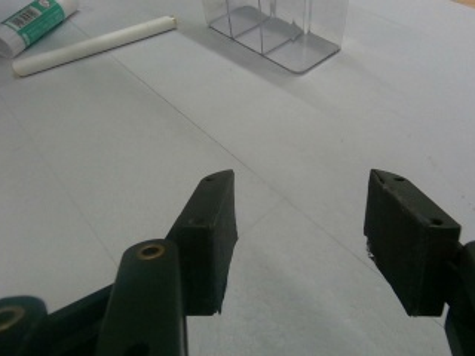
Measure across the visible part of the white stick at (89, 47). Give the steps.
True span ≈ 14.2 cm
Edge pixels: (14, 70), (175, 22)
Span in the image = sqrt((175 - 14)^2 + (70 - 22)^2) = 168 px
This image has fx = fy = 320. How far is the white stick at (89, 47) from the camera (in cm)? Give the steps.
Depth = focal length * true span / span in the image = 320 * 14.2 / 168 = 27.0 cm
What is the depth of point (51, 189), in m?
0.201
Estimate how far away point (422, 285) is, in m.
0.073
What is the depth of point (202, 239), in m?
0.072
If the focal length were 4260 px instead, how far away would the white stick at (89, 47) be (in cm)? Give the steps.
Depth = focal length * true span / span in the image = 4260 * 14.2 / 168 = 360.1 cm
